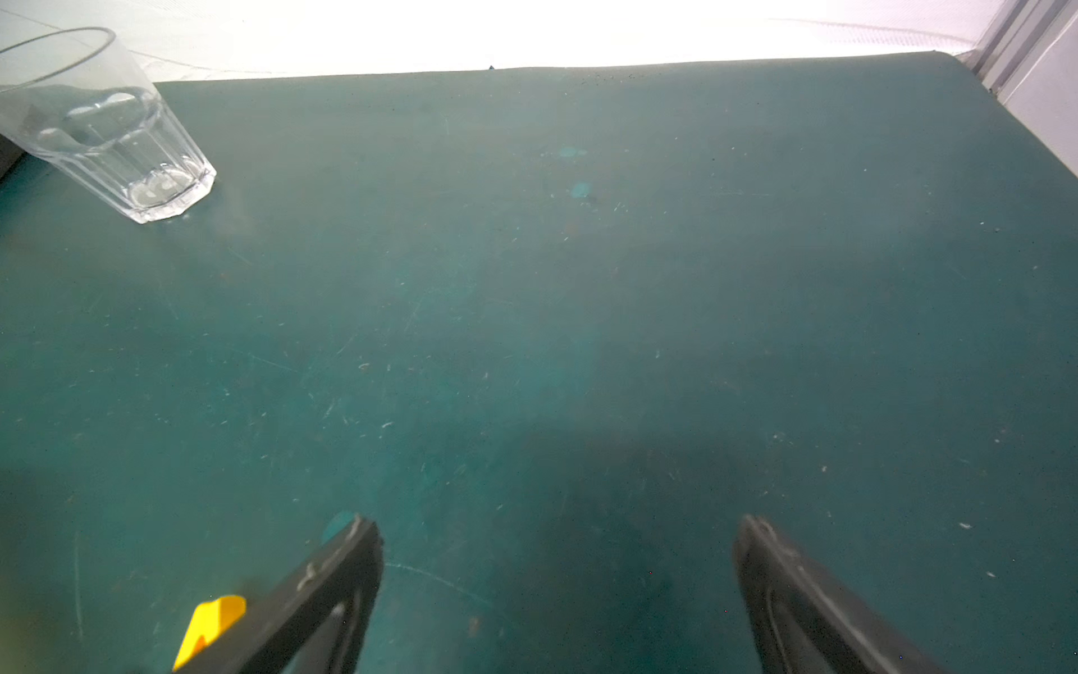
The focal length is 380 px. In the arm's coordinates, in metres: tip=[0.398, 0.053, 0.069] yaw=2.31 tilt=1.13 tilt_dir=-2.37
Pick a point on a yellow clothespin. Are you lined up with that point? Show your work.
Yellow clothespin: pixel (212, 618)
Where the gripper would land if lowered vertically: (567, 581)
Gap right in the picture ≈ -0.120 m
Gap up in the picture ≈ -0.012 m
Picture right, in the arm's axes = (cos(yaw), sin(yaw)) = (cos(2.31), sin(2.31)) = (-0.674, 0.739)
Picture up, in the arm's axes = (-sin(yaw), cos(yaw)) = (-0.739, -0.674)
Move = gap right × picture right + gap up × picture up = -0.120 × (-0.674, 0.739) + (-0.012) × (-0.739, -0.674) = (0.090, -0.081) m
Goal = tip + move = (0.398, 0.053) + (0.090, -0.081) = (0.488, -0.028) m
Distance to move = √(0.090² + (-0.081)²) = 0.121 m
Lined up (within 0.02 m)? 0.121 ≥ 0.02, so no
